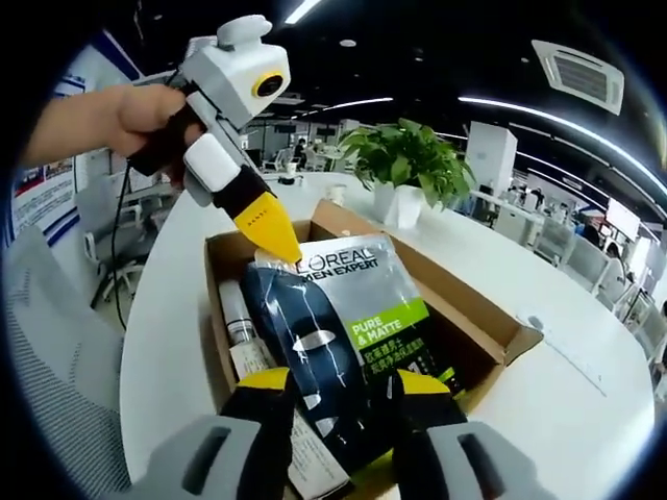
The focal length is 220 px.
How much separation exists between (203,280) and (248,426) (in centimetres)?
31.1

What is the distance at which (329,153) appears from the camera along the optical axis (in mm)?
5449

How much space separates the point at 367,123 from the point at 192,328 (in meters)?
6.959

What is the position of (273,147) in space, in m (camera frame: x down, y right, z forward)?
(-3.591, -2.077, 5.588)

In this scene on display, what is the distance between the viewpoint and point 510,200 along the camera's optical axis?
3.315 metres

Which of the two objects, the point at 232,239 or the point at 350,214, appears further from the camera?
the point at 350,214

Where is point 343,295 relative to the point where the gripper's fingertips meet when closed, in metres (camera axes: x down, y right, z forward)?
(-0.038, -0.011, 0.015)

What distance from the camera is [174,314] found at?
0.743 ft

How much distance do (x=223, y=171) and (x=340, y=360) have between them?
4.85 inches

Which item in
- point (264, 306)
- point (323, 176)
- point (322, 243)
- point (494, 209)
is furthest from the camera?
point (494, 209)

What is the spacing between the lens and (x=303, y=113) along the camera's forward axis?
5.321 metres

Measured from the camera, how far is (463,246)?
1.855 feet

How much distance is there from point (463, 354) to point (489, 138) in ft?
18.884

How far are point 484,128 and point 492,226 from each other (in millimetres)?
2710

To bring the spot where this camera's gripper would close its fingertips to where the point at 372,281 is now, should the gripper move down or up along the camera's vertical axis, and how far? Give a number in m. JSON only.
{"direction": "up", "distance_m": 0.046}

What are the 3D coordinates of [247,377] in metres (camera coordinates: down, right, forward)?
(0.049, -0.043, 0.083)

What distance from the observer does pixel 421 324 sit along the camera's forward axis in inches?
6.13

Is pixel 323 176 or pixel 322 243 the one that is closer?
pixel 322 243

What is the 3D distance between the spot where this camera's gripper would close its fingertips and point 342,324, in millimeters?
25

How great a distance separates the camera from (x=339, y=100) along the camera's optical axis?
185.02 inches

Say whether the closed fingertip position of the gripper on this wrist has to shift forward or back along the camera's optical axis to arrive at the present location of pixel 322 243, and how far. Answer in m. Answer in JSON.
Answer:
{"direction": "forward", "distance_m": 0.024}

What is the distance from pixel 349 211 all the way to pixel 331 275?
0.229m

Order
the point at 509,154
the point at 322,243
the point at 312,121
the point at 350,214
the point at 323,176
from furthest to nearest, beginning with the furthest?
1. the point at 312,121
2. the point at 509,154
3. the point at 323,176
4. the point at 350,214
5. the point at 322,243

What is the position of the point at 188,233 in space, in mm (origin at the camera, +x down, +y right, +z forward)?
(-85, -382, 439)

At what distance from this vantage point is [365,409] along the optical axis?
0.109 metres

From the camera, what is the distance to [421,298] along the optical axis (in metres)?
0.169

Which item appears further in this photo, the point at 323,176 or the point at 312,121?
the point at 312,121
